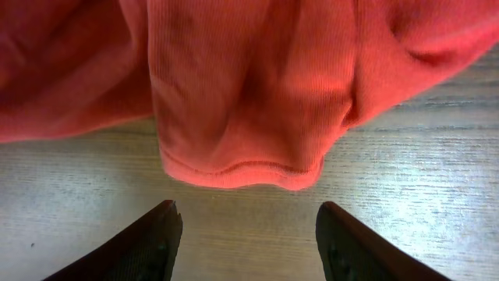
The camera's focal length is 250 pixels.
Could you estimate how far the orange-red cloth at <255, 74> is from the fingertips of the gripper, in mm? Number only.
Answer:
60
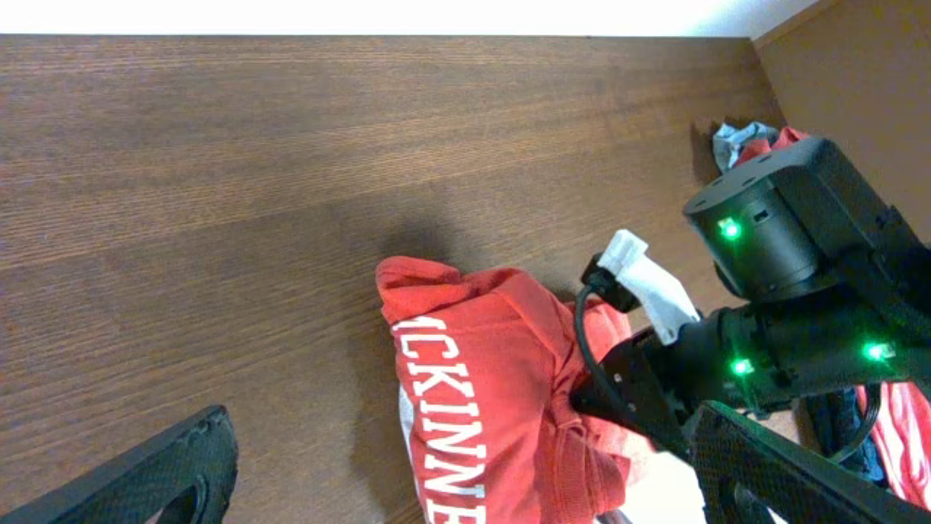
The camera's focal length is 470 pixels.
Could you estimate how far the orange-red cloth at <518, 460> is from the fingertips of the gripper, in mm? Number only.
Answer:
288
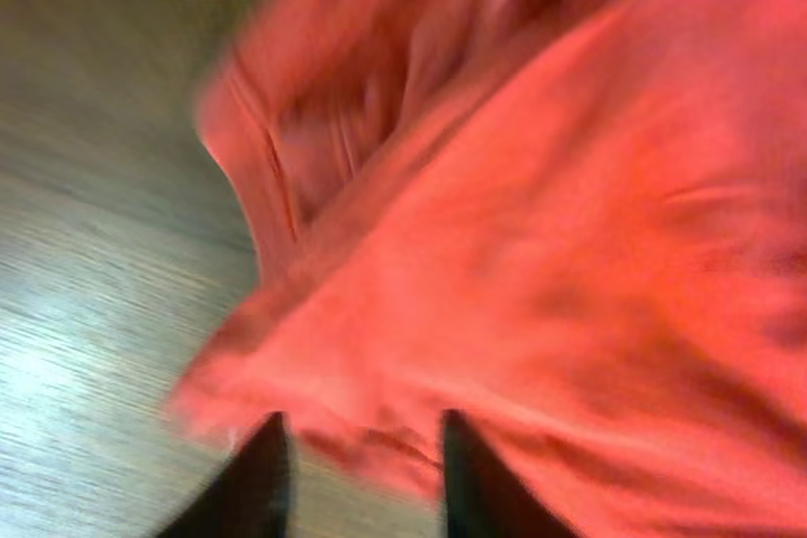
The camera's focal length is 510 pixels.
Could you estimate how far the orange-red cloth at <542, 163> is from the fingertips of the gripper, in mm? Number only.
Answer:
99
